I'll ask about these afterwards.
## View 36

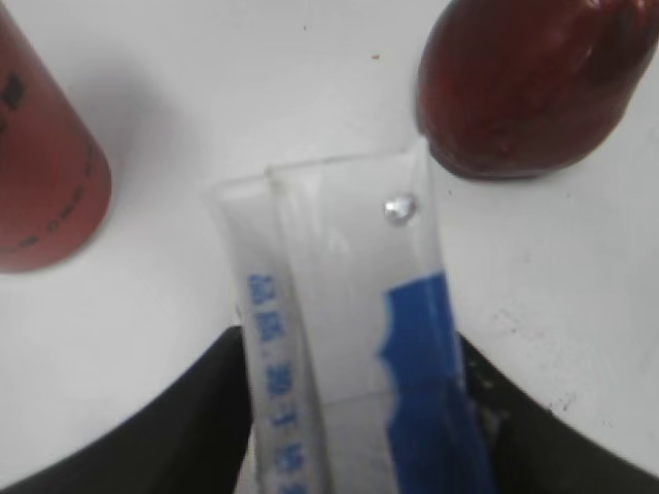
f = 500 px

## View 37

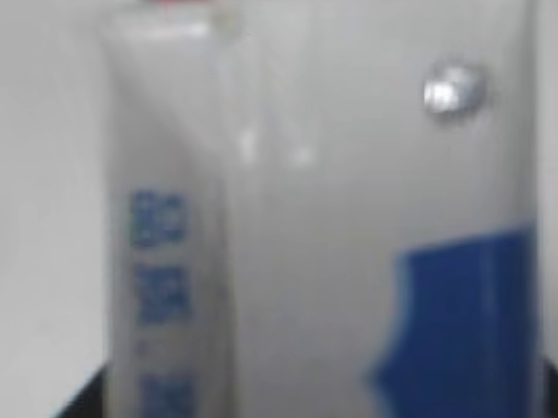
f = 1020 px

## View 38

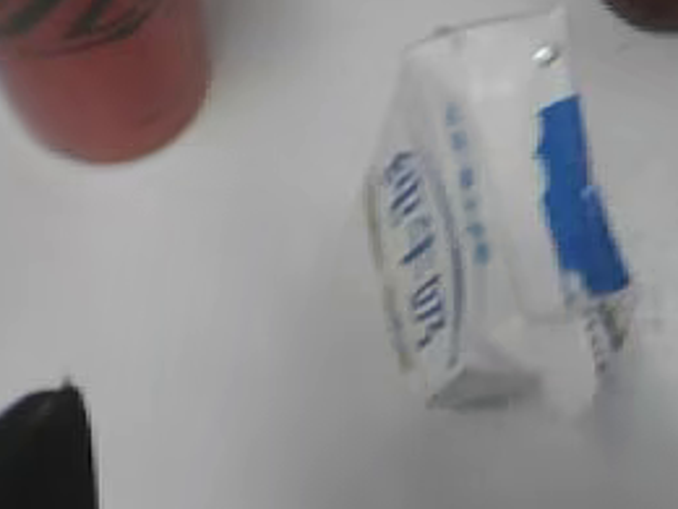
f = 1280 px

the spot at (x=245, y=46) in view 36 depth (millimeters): 172
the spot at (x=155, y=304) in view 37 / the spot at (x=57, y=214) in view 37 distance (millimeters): 283
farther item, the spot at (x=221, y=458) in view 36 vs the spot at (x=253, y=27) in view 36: spot at (x=253, y=27) in view 36
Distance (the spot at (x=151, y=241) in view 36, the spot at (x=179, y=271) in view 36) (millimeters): 12
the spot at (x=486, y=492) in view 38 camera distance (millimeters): 311
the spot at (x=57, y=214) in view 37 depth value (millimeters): 351
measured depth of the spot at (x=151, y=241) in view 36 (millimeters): 147
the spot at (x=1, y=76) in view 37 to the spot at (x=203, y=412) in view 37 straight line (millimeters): 303
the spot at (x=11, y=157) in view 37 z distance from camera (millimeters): 353
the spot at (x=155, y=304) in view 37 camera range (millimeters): 75
